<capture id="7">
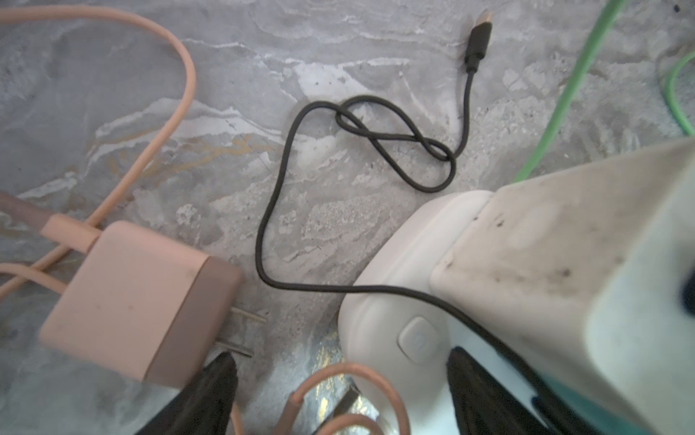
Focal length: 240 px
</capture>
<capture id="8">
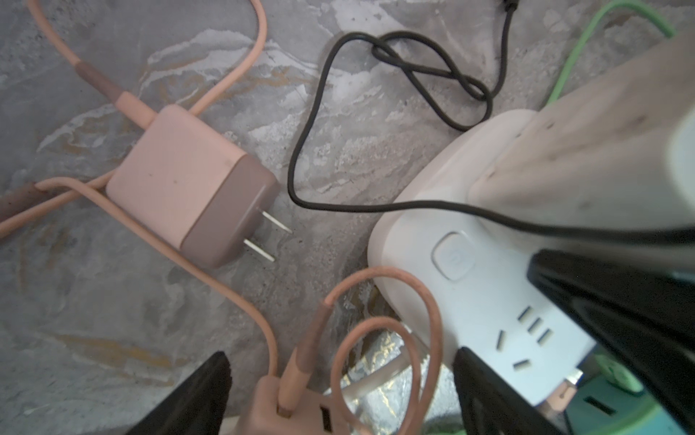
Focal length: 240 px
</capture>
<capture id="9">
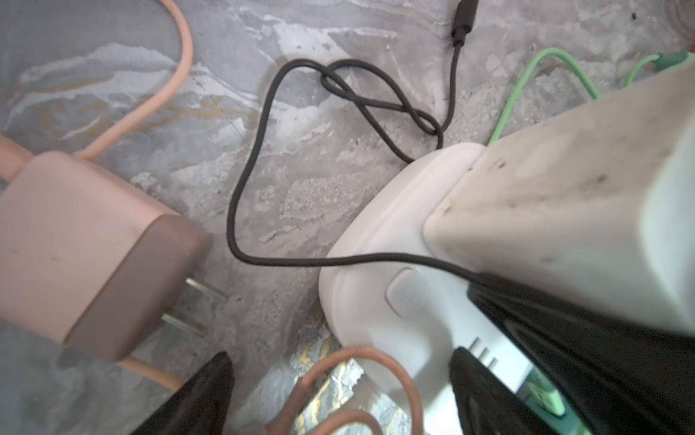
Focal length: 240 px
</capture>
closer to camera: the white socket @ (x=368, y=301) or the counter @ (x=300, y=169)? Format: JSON {"value": "white socket"}
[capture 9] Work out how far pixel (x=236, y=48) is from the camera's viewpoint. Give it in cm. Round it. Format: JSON {"value_cm": 10}
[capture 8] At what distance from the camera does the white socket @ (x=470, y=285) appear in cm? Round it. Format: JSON {"value_cm": 10}
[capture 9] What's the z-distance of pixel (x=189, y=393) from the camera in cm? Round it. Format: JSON {"value_cm": 7}
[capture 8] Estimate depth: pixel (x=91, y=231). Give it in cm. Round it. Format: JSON {"value_cm": 11}
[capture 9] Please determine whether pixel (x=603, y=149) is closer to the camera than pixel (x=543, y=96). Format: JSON {"value": true}
